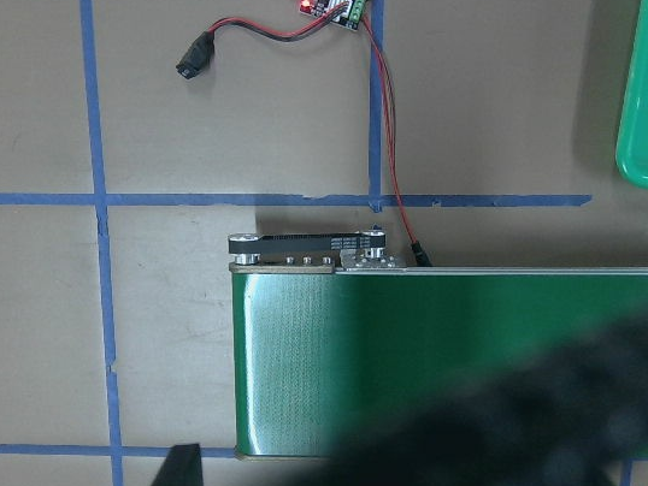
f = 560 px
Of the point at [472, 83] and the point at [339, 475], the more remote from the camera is the point at [472, 83].
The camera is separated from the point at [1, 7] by 46.9 cm.
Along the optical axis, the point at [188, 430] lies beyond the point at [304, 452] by 8.0 cm.
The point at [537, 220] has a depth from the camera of 48.7 cm.
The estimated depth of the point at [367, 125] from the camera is 47.7 cm.
